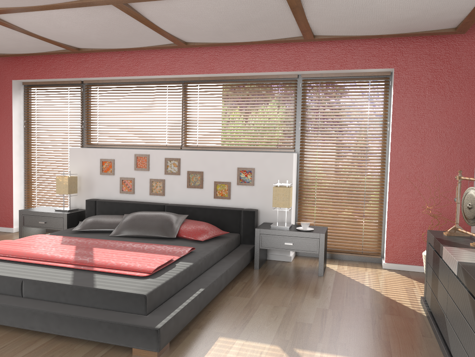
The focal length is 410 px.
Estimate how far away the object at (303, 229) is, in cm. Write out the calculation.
Edge pixels: (296, 228), (314, 229)
True span ≈ 18.3 cm
Span in the image = sqrt((314 - 296)^2 + (229 - 228)^2) = 18 px
Depth = focal length * true span / span in the image = 410 * 18.3 / 18 = 416.8 cm
